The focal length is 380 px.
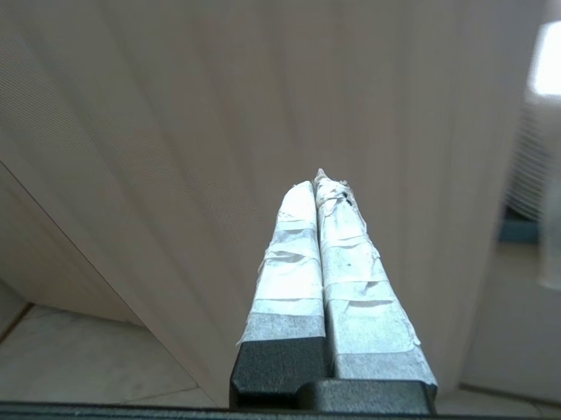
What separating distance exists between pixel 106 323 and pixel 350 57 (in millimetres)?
1116

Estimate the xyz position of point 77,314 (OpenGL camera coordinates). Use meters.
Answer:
(-0.651, -0.335, -1.210)

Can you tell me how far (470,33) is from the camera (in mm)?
312

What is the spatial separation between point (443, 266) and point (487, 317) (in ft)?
0.498

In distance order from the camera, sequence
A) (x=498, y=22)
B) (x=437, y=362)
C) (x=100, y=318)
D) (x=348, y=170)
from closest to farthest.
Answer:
(x=498, y=22) < (x=348, y=170) < (x=437, y=362) < (x=100, y=318)

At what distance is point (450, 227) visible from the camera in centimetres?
46.3

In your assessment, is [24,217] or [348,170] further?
[24,217]

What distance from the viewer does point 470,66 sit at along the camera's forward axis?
0.330 m

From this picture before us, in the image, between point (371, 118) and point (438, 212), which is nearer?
point (371, 118)

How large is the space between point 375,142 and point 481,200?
0.466 feet

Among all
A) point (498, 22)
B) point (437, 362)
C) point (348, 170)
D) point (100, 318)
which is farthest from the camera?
point (100, 318)

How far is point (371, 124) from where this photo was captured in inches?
15.28

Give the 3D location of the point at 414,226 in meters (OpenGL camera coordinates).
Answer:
(0.171, -0.021, -0.477)

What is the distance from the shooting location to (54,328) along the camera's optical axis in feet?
3.895

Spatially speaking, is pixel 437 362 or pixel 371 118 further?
pixel 437 362

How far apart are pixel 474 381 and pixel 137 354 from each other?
33.36 inches

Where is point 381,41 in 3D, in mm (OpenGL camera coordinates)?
(89, 149, -330)

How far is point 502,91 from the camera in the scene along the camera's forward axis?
336mm

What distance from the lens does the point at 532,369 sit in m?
0.658

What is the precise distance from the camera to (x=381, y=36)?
32.8 centimetres

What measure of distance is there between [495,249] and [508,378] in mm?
328

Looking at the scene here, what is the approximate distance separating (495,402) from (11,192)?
106.4 centimetres

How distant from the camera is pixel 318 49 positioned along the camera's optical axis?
341 millimetres
